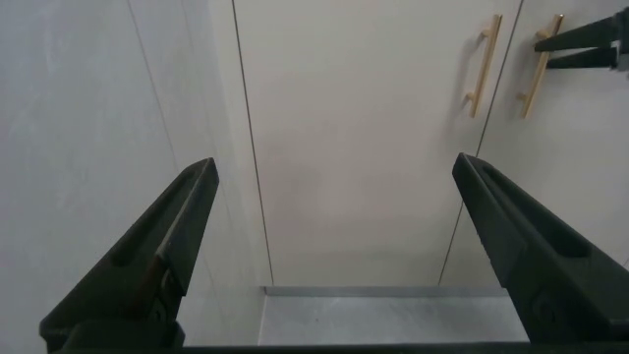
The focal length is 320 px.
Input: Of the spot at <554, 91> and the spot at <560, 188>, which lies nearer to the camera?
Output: The spot at <554, 91> is closer to the camera.
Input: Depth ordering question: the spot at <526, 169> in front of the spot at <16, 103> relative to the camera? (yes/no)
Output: No.
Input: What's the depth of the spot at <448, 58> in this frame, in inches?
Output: Roughly 19.4 in.
